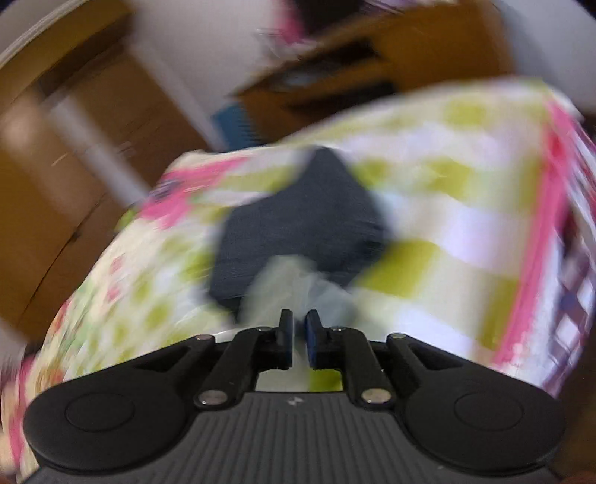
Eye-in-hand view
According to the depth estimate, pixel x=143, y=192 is 2.50m from the camera.
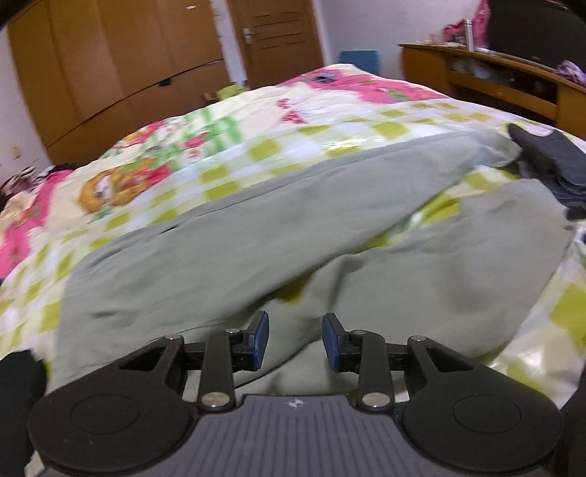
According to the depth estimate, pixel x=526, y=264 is 0.19m from the camera.
